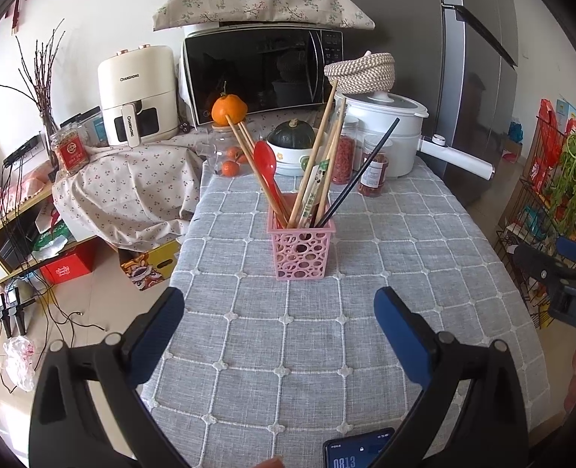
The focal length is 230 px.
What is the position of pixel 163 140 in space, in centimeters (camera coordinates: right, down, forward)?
(-34.7, -26.0, 54.0)

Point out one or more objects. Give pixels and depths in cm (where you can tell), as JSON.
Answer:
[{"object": "black chopstick", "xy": [357, 178]}, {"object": "cream air fryer", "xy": [138, 95], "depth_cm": 42.3}, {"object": "red spoon", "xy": [268, 165], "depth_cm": 27.1}, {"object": "desk", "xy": [288, 345], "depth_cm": 25.3}, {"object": "phone", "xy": [358, 454]}]

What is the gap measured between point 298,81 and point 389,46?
362mm

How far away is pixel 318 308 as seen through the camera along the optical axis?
291mm

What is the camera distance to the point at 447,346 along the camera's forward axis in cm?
6.2

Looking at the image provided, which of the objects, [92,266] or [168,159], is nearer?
[168,159]

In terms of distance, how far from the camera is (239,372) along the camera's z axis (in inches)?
8.96

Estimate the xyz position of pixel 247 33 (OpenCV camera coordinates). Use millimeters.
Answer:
(-92, -488, 400)

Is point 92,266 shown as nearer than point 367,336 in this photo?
No

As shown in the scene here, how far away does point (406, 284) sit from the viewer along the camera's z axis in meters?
0.305

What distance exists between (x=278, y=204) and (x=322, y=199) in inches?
2.15

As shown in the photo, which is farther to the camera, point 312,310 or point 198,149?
point 198,149

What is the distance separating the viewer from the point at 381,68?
0.367 m

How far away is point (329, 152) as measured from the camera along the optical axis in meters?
0.260

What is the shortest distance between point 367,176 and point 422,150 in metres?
0.185

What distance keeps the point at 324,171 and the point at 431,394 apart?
25.4cm

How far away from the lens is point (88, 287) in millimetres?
642

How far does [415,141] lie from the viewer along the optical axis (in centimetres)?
44.2
